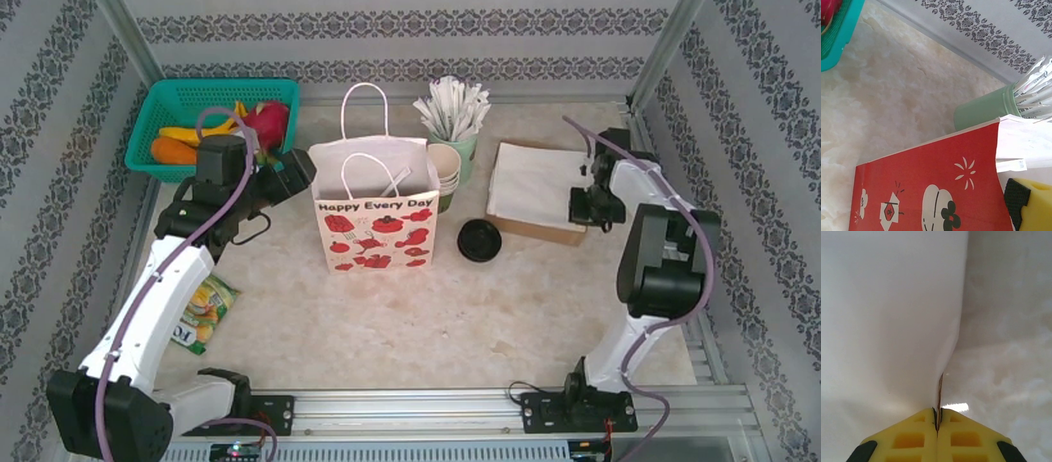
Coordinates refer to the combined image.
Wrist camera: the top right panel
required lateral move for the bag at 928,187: Right
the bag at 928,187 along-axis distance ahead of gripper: 0.043 m
